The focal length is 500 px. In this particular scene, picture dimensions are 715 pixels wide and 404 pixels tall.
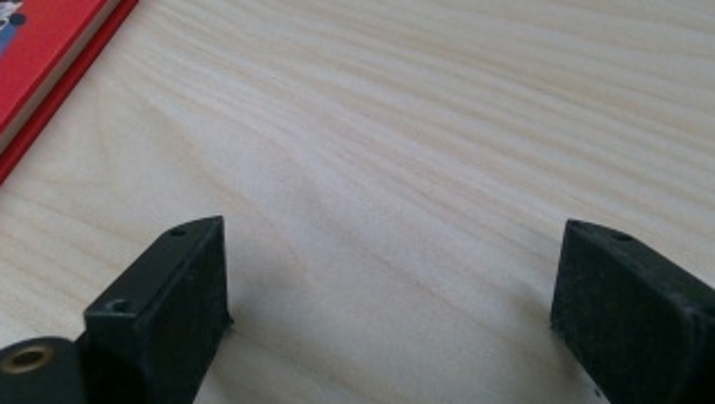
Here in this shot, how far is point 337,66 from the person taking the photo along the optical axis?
143 mm

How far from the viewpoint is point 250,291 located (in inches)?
4.20

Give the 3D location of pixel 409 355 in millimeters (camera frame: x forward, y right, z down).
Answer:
(101, 11, 31)

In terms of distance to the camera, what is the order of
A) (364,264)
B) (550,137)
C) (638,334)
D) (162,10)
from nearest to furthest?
(638,334), (364,264), (550,137), (162,10)

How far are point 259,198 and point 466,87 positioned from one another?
0.216 feet

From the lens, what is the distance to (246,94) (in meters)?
0.137

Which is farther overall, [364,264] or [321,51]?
[321,51]

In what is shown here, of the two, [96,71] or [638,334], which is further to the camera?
[96,71]

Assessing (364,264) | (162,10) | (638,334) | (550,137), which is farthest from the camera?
(162,10)

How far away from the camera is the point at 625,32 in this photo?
0.504ft

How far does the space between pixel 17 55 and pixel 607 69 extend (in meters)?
0.162

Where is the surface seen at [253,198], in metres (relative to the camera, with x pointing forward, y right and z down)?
(0.119, -0.025, -0.001)

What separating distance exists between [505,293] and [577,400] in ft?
0.081

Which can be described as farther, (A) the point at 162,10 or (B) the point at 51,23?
(A) the point at 162,10

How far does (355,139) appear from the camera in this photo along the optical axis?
5.10 inches

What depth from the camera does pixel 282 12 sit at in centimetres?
15.5

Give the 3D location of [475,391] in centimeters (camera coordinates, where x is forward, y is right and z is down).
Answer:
(9.7, 2.3, 3.8)

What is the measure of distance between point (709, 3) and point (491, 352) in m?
0.140

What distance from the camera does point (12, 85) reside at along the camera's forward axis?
12.2 cm

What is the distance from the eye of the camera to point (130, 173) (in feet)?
0.400

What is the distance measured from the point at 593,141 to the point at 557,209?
0.025 metres

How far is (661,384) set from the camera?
0.220 ft

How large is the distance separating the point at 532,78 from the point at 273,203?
0.082 metres
